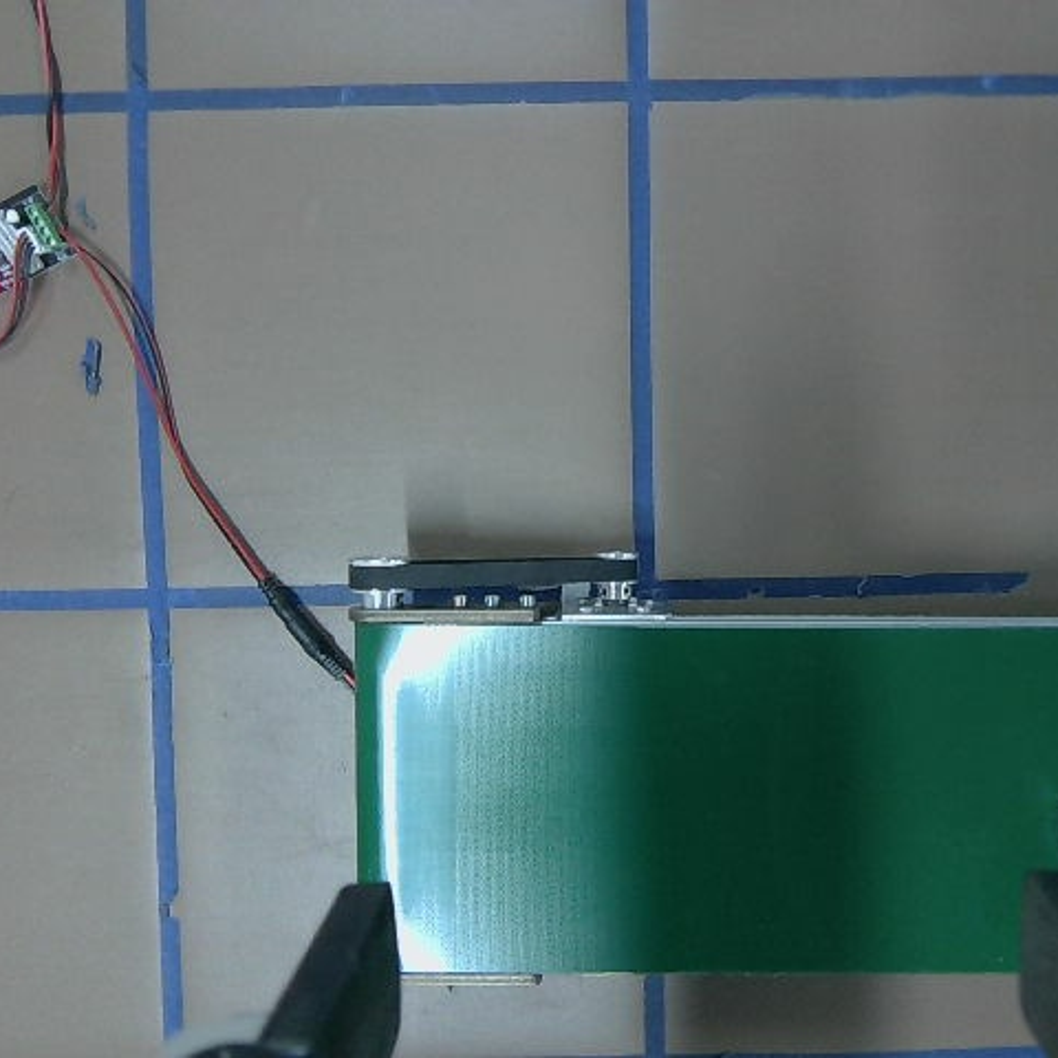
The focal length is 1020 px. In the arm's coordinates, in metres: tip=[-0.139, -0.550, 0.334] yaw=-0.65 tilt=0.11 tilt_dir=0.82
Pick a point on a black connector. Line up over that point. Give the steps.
Black connector: pixel (318, 644)
Where the gripper would land: (650, 666)
Offset right in the picture ~ -0.159 m
Offset up in the picture ~ 0.004 m
Picture right, in the arm's axes = (cos(yaw), sin(yaw)) = (cos(-0.65), sin(-0.65)) = (0.796, -0.605)
Picture up, in the arm's axes = (-sin(yaw), cos(yaw)) = (0.605, 0.796)
Move = offset right * picture right + offset up * picture up = -0.159 * (0.796, -0.605) + 0.004 * (0.605, 0.796) = (-0.124, 0.099) m
New position = tip + move = (-0.139, -0.550) + (-0.124, 0.099) = (-0.263, -0.451) m
Length of the move = sqrt((-0.124)**2 + 0.099**2) = 0.159 m
Already lined up (within 0.02 m)? 0.159 >= 0.02, so no
